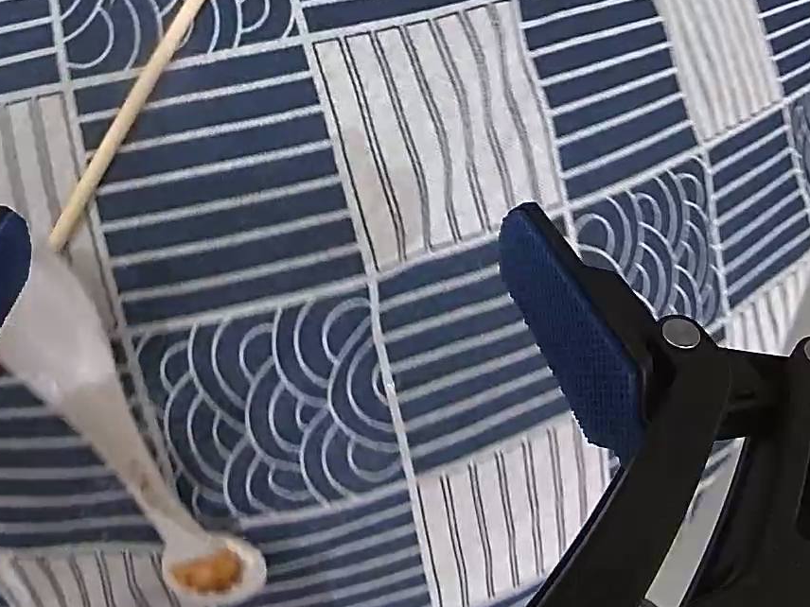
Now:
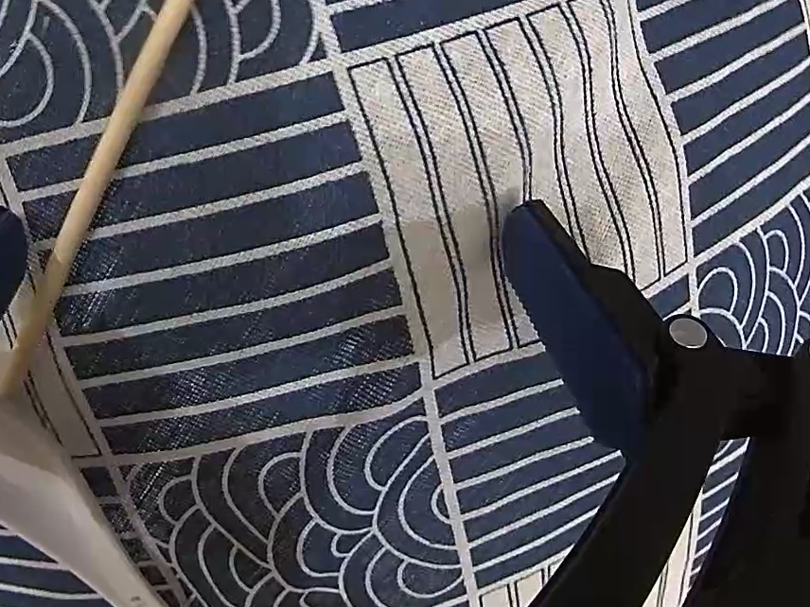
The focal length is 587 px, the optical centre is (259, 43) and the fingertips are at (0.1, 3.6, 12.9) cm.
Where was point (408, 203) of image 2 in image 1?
[350, 135]
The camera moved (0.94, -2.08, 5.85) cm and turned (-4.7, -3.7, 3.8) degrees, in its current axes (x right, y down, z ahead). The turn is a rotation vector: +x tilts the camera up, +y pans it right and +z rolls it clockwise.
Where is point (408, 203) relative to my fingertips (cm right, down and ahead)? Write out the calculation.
In image 1: (350, 135)
Lens distortion: small
Corrected for the turn = (350, 135) rotated by (4.7, 3.7, -3.8) degrees = (393, 80)
Shift in y = 80 − 203 = -123 px
Pixels from centre = 80 − 43 = 37 px
Depth = (focal length × move down − pixels from centre × move ahead) / shift = (587 × (-2.08) − 37 × 5.85) / (-123) = (-1220.96 − 216.45) / (-123) = -1437.41 / (-123) = 11.7 cm
Right of the camera ≈ 3.1 cm
Down from the camera ≈ 3.3 cm
Offset = (right, down, depth) − fingertips = (3.1, 3.3, 11.7) − (0.1, 3.6, 12.9) = (3.0, -0.3, -1.2) cm
Between the fingers? maybe
